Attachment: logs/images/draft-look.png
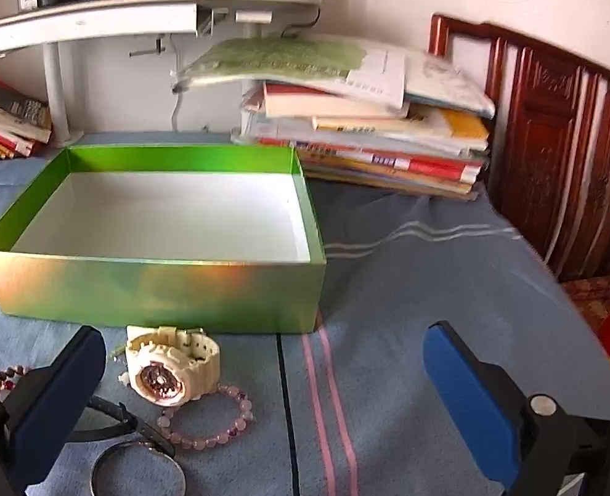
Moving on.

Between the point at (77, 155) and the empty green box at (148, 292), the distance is 24 cm.
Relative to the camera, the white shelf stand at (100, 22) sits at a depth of 29 cm.
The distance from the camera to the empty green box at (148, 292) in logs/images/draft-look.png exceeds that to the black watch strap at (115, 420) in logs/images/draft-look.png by 4 cm.
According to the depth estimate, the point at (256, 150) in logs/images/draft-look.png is 41 cm from the camera.
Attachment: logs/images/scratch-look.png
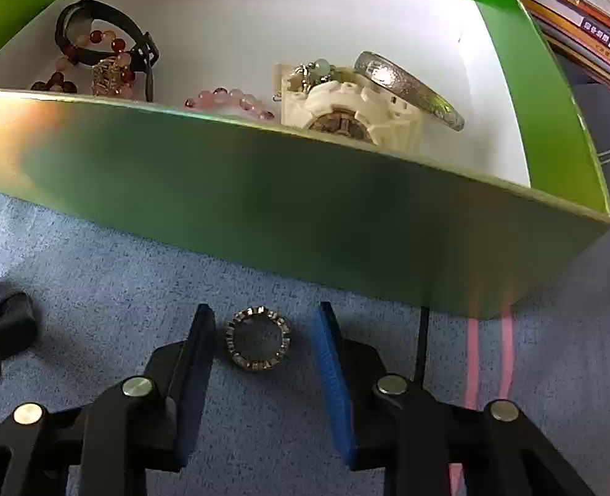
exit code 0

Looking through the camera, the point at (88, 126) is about 8 cm away.
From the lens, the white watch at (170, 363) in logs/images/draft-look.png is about 21 cm away.
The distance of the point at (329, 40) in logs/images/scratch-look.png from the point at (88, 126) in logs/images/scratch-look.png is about 18 cm.
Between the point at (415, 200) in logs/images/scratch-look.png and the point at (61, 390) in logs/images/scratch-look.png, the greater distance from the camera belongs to the point at (61, 390) in logs/images/scratch-look.png.
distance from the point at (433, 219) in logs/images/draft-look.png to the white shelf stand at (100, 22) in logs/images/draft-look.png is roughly 44 cm
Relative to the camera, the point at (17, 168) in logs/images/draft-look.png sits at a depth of 44 cm.
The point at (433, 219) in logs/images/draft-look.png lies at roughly 45 cm from the camera.
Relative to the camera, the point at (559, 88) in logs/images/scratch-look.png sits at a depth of 10 cm.
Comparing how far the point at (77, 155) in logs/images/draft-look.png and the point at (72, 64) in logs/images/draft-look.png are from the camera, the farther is the point at (72, 64) in logs/images/draft-look.png.
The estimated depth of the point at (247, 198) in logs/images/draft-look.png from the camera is 44 cm.
